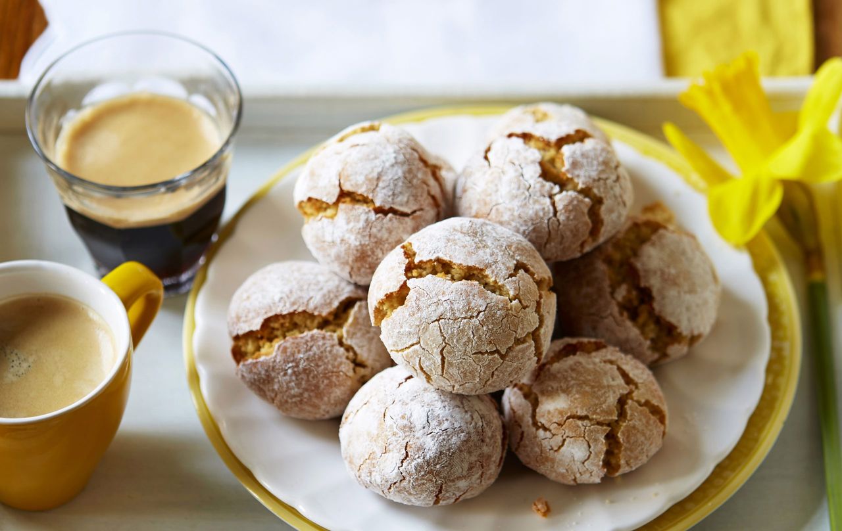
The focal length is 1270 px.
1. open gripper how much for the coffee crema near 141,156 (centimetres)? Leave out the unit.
5.7
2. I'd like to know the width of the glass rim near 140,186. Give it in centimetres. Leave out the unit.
6.7
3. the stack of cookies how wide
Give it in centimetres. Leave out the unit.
14.4
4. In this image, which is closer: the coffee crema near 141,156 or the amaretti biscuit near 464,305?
amaretti biscuit
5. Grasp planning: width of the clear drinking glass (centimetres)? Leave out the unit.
6.5
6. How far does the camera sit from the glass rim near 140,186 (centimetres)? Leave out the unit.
39.3
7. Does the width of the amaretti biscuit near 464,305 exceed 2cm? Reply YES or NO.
YES
